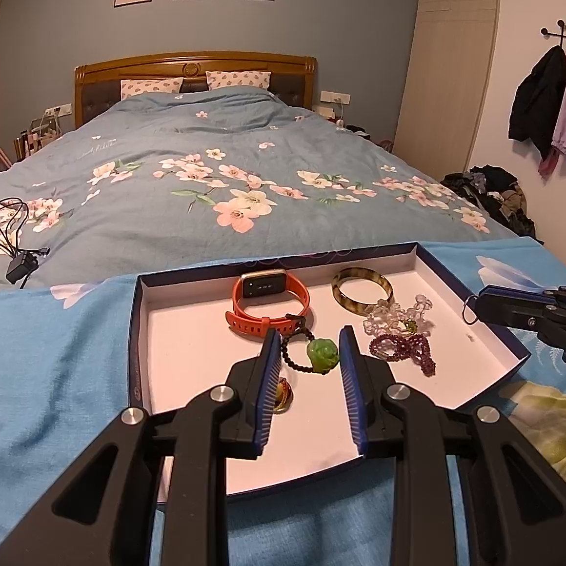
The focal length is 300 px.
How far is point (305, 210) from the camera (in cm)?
58.0
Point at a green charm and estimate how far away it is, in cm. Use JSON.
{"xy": [322, 351], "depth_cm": 12.2}
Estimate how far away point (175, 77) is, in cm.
161.1
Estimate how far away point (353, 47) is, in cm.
194.3
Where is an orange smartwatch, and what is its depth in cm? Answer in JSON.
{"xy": [276, 280], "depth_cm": 26.7}
